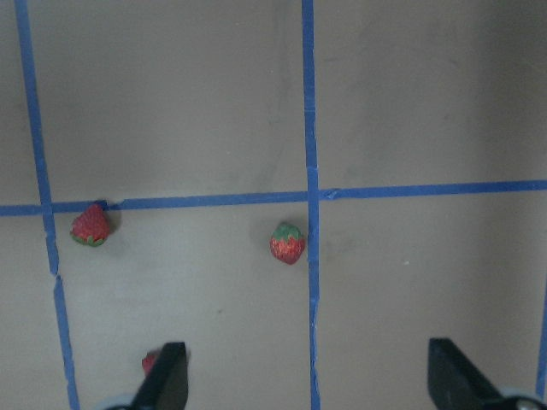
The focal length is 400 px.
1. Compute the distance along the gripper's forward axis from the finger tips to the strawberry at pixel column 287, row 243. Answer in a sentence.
Along where the gripper points, the separation between its tips and the strawberry at pixel column 287, row 243 is 0.185 m.
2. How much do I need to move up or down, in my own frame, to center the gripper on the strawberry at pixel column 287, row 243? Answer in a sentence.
In the eye-in-hand camera, the up/down gap between the gripper's aim and the strawberry at pixel column 287, row 243 is 0.007 m up.
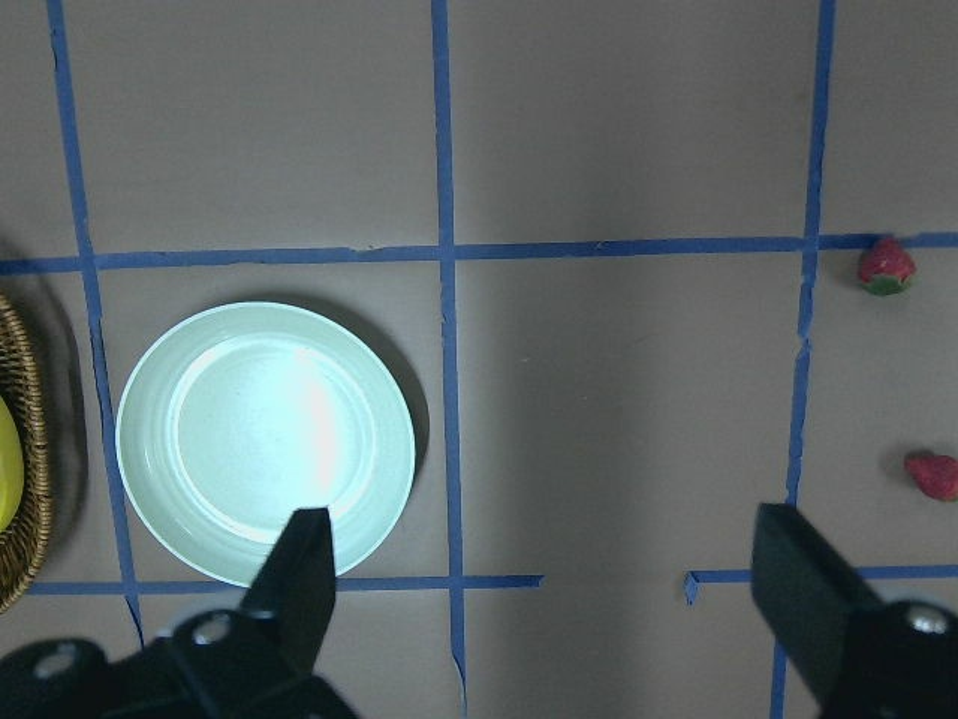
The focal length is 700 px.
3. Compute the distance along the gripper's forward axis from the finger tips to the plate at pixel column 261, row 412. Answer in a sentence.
Along where the gripper points, the separation between its tips and the plate at pixel column 261, row 412 is 0.306 m.
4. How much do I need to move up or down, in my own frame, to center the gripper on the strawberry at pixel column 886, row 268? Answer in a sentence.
In the eye-in-hand camera, the up/down gap between the gripper's aim and the strawberry at pixel column 886, row 268 is 0.035 m up.
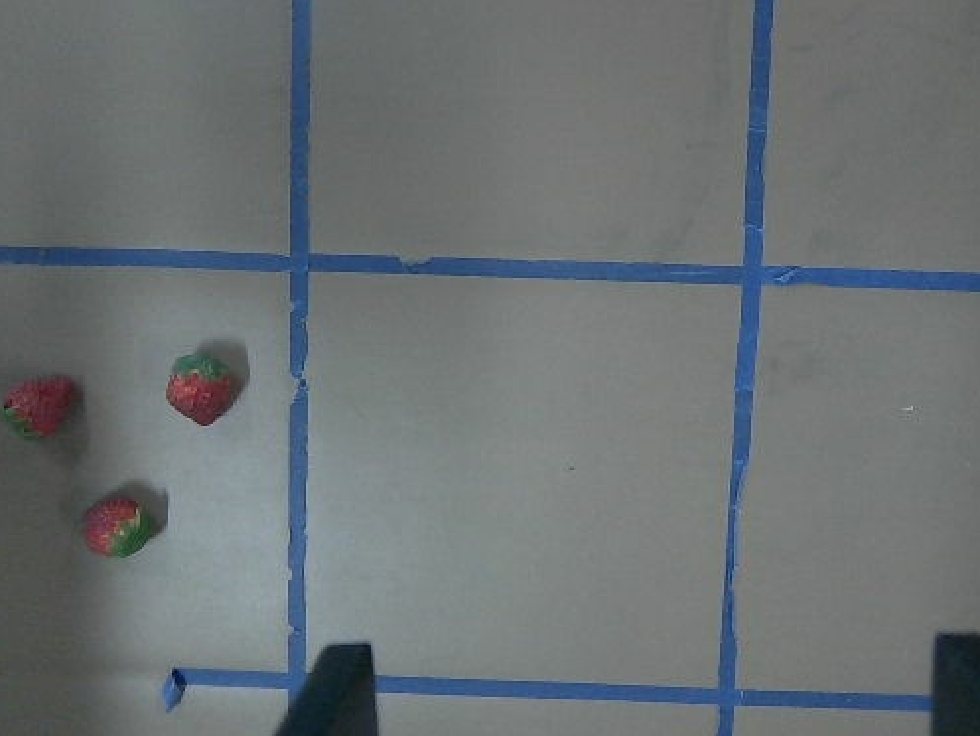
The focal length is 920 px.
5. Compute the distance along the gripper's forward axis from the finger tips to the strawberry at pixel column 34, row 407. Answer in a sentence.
Along where the gripper points, the separation between its tips and the strawberry at pixel column 34, row 407 is 0.310 m.
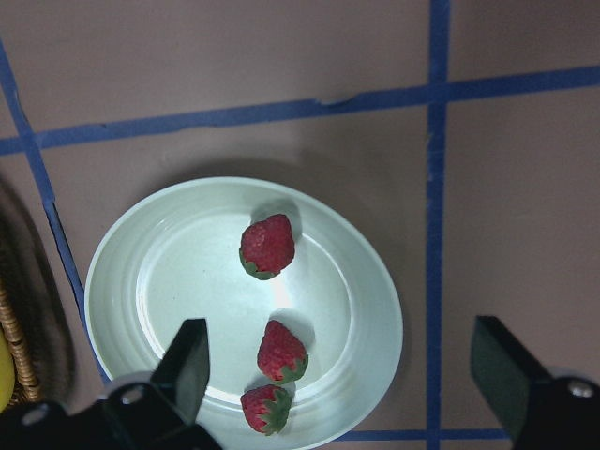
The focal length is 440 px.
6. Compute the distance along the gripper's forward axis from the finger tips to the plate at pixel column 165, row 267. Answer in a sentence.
Along where the gripper points, the separation between its tips and the plate is 0.114 m.
